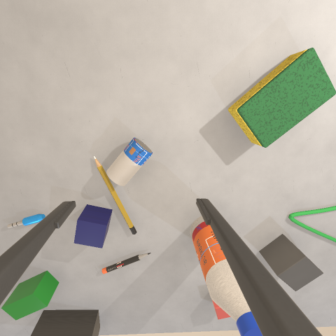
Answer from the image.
How far sideways must you move the gripper to be aligned with the pencil at x=115, y=196?
4.5 centimeters to the left

How far are the pincers' tips from the pen at x=124, y=263?
25.2 centimeters

how far sideways is the bottle from the tool tip
8.8 centimeters to the right

